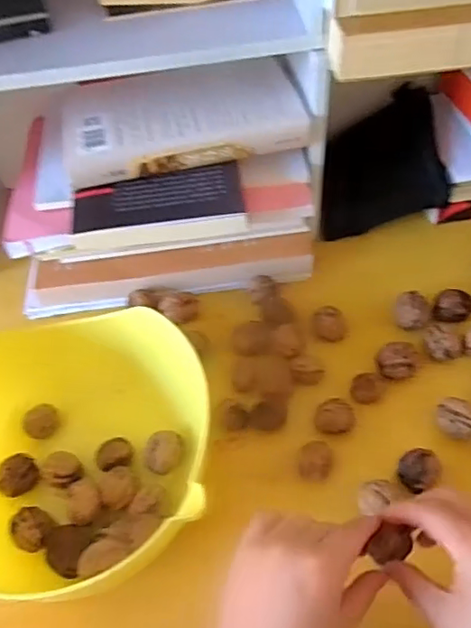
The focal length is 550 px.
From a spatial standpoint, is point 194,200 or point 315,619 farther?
point 194,200

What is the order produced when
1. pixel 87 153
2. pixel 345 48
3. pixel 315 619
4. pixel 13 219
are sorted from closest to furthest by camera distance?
pixel 315 619, pixel 345 48, pixel 87 153, pixel 13 219

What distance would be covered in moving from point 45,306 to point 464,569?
1.494 ft

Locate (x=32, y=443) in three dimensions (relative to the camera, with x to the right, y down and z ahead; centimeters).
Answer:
(-17.9, 11.5, 49.6)

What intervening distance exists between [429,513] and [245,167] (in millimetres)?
352

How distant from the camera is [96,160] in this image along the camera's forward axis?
47.7 centimetres

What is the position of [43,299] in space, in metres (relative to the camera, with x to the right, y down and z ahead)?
(-0.197, -0.015, 0.578)

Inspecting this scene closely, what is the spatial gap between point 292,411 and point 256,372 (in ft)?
0.175

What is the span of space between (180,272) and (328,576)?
1.135 ft

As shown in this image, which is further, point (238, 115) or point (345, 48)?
point (238, 115)

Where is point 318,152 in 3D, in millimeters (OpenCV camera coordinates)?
(81, -156, 533)

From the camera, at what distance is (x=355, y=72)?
42.6 centimetres

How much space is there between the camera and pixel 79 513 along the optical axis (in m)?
0.429

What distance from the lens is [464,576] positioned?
11.43 inches

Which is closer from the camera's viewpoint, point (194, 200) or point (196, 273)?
point (194, 200)

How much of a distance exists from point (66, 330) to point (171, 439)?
14.0 centimetres

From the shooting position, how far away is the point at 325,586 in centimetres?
29.1

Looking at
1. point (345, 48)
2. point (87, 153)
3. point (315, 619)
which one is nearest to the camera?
point (315, 619)

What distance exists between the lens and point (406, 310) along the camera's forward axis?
1.689 ft

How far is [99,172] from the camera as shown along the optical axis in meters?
0.482

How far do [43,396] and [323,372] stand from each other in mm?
252

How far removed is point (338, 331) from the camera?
51.8 cm

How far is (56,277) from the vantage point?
570 mm
